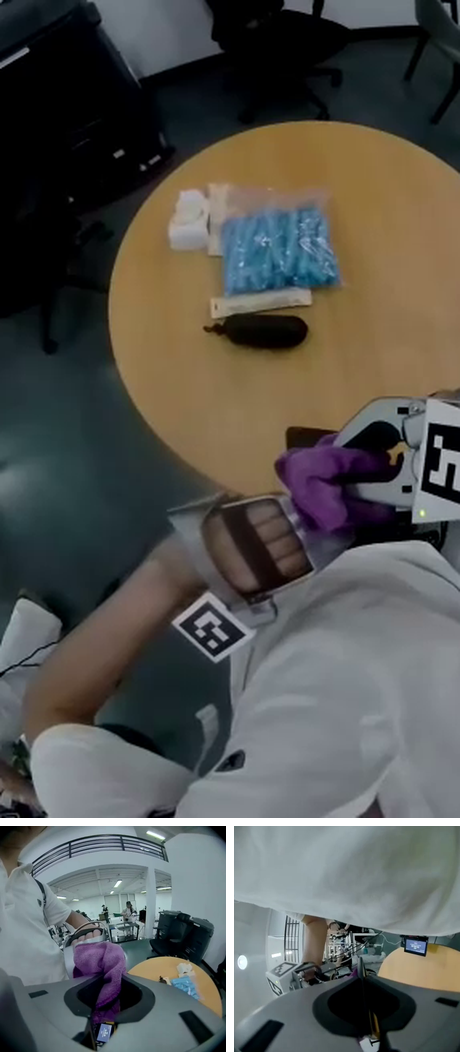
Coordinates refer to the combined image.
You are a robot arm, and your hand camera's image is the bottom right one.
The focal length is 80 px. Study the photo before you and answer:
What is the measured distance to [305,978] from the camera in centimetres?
15.4

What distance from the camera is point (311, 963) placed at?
0.578ft

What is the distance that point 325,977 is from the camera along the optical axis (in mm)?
181

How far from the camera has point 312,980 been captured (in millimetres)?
159

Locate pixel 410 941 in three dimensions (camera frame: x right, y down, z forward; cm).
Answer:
(30.8, 1.7, 31.5)

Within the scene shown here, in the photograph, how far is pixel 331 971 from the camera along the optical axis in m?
0.197

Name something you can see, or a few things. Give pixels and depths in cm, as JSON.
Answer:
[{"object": "calculator", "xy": [415, 946], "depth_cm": 29.4}]

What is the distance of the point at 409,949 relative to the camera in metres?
0.324

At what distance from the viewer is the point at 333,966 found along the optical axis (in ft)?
0.696

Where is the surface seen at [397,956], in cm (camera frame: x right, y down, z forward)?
(37.0, 13.4, 51.5)

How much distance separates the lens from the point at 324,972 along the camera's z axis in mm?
185
